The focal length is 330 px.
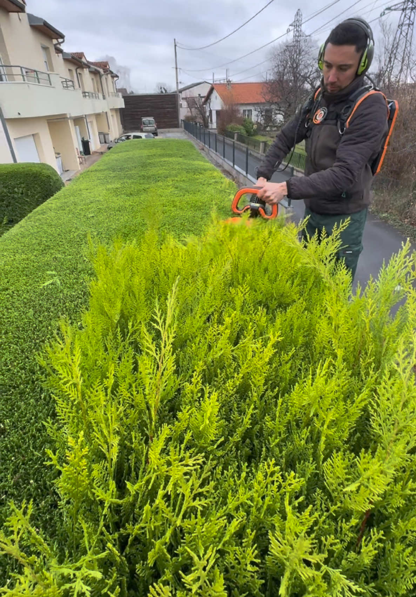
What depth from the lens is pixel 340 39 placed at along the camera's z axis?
1.97m

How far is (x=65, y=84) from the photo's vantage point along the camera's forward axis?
19594 mm

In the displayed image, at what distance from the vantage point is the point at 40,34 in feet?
54.4

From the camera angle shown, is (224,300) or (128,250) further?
(128,250)

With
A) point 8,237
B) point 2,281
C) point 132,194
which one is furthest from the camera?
point 132,194

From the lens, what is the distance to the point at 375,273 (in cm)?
539

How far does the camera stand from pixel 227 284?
1953mm

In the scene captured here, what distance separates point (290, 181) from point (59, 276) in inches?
87.1

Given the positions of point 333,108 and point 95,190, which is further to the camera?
point 95,190

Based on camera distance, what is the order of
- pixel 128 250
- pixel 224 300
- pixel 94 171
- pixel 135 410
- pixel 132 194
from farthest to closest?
pixel 94 171
pixel 132 194
pixel 128 250
pixel 224 300
pixel 135 410

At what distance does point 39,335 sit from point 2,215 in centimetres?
995

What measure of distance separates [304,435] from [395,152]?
9.94 meters

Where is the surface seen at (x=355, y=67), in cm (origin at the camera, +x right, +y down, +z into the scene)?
(94, -147, 207)

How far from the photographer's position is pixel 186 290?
1754 millimetres

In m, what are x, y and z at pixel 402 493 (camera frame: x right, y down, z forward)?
(0.52, 0.52, 0.88)

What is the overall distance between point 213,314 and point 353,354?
2.27 feet

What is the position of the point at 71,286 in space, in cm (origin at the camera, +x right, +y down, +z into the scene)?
(-119, -11, 284)

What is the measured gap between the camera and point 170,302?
125 centimetres

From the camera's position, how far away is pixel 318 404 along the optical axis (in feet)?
3.46

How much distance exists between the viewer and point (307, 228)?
3045 mm

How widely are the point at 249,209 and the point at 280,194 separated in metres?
0.55

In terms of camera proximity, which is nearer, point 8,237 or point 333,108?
point 333,108

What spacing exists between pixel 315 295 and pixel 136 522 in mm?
1347
